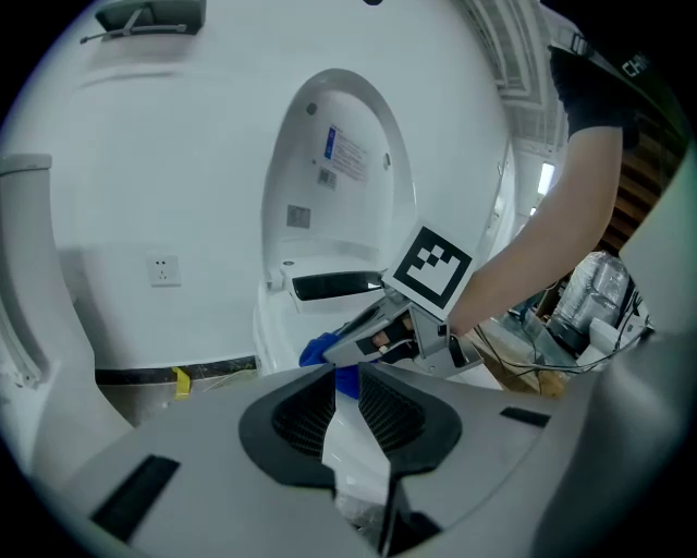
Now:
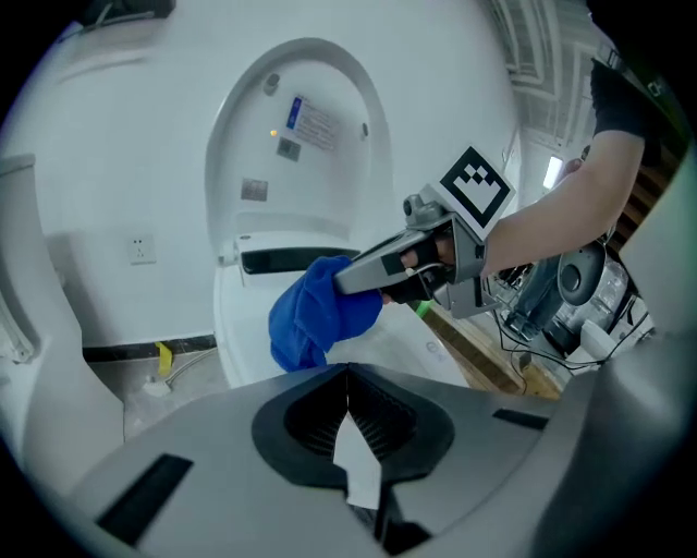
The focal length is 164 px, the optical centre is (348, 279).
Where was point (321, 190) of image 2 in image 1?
[354, 217]
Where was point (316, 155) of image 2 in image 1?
[349, 184]
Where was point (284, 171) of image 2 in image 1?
[324, 199]
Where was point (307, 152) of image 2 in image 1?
[342, 181]
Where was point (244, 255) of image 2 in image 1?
[295, 281]
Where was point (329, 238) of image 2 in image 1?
[360, 261]
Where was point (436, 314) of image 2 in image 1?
hidden
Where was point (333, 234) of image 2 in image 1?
[363, 258]
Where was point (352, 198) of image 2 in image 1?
[378, 224]
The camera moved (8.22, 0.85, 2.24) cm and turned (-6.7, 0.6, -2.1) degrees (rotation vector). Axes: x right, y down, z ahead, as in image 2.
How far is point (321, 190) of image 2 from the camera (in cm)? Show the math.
Match in image 1: (354, 217)
Lens distortion: too large to triangulate
Depth by eye ≈ 36.3 cm
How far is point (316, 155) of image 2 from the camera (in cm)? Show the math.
Match in image 1: (349, 184)
Lens distortion: too large to triangulate
Depth by eye ≈ 32.1 cm
